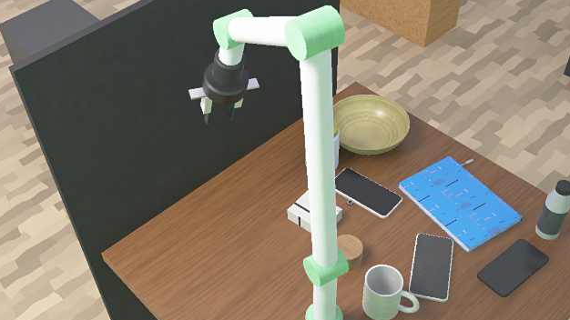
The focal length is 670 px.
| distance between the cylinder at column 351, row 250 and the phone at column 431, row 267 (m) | 0.16 |
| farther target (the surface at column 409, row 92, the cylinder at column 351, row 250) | surface at column 409, row 92 |
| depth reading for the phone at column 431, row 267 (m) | 1.36 |
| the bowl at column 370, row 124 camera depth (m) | 1.66 |
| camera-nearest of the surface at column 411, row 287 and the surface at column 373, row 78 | surface at column 411, row 287 |
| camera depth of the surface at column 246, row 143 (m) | 1.71 |
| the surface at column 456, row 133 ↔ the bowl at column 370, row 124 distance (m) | 1.04 |
